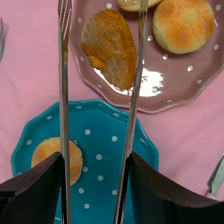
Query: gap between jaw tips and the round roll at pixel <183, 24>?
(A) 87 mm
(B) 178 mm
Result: B
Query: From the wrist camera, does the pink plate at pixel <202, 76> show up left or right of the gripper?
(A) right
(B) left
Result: A
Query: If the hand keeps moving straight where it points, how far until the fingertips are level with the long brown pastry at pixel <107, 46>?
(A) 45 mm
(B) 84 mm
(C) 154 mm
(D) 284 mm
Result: C
